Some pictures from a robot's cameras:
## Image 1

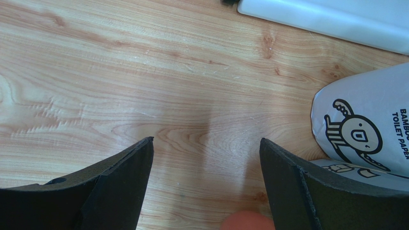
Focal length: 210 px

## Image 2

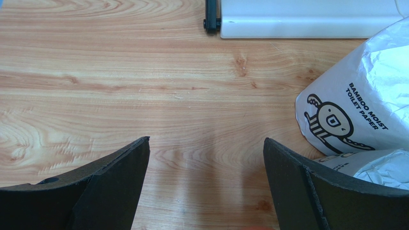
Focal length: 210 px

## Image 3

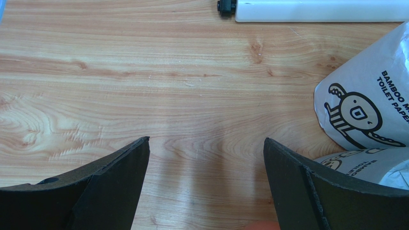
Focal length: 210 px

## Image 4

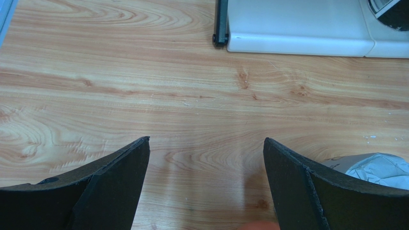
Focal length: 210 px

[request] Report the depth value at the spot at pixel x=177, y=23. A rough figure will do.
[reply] 12 inches
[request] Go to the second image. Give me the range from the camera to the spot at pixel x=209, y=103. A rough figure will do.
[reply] 10 inches
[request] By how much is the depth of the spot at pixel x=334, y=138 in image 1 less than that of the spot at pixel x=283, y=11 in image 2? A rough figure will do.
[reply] 2 inches
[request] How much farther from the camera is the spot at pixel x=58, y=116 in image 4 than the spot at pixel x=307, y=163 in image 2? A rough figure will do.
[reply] 6 inches
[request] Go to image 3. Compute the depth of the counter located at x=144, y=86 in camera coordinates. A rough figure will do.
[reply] 10 inches
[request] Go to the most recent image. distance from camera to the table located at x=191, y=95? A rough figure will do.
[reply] 11 inches
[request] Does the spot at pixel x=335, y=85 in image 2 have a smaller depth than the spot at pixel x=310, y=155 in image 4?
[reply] Yep
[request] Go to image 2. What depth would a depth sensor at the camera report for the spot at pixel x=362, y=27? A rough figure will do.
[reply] 10 inches
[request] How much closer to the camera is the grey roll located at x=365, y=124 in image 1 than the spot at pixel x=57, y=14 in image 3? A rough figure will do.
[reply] 4 inches
